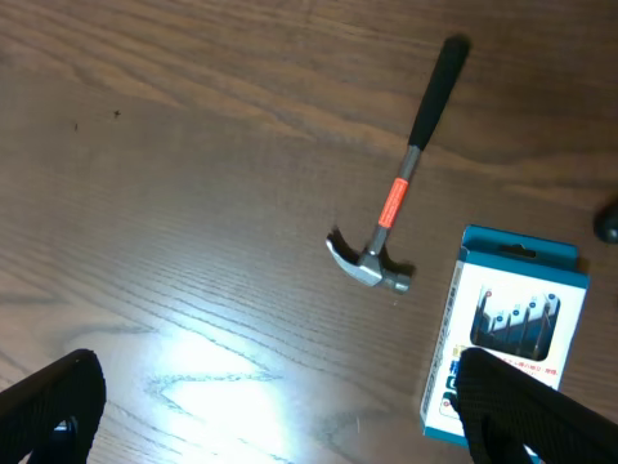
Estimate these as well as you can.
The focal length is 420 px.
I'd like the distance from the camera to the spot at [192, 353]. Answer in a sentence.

The camera's distance to the spot at [192, 353] comes out to 32.9 cm.

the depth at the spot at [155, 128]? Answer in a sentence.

The spot at [155, 128] has a depth from the camera of 32.4 cm.

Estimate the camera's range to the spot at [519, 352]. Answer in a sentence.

Along the camera's viewing axis, the spot at [519, 352] is 28.8 cm out.

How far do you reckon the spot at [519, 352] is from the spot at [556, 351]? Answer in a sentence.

The estimated distance from the spot at [556, 351] to the spot at [519, 352] is 2.3 cm.

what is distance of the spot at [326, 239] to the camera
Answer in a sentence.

From the lens, the spot at [326, 239] is about 31.6 cm away.

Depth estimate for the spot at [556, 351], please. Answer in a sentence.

Relative to the camera, the spot at [556, 351] sits at a depth of 28.6 cm.

